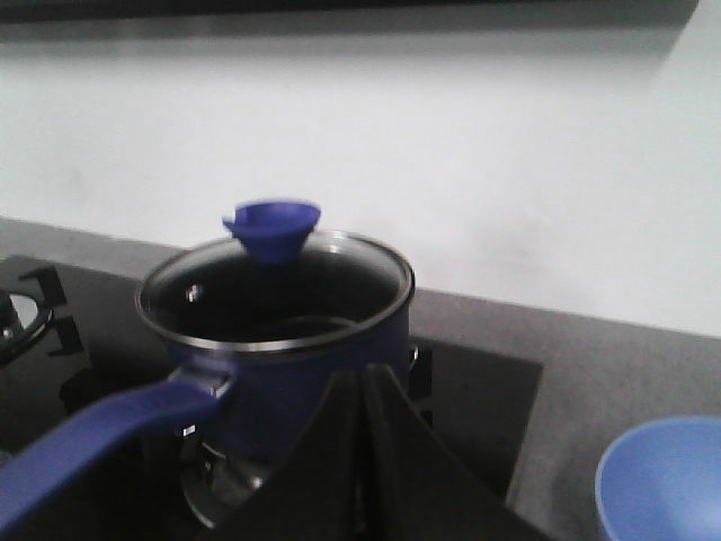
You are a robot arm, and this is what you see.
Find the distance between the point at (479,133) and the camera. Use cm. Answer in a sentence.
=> I'd say 54.0 centimeters.
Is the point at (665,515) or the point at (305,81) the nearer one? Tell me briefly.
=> The point at (665,515), by the look of it.
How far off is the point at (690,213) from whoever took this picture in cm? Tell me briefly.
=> Close to 49.6 centimeters.
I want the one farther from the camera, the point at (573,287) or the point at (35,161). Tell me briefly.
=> The point at (35,161), by depth.
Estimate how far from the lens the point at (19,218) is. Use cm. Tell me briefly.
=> Maybe 92.1 centimeters.
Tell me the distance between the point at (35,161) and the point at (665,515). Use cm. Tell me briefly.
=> Roughly 89.5 centimeters in a straight line.
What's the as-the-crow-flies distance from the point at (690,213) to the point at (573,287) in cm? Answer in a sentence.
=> I get 12.5 centimeters.
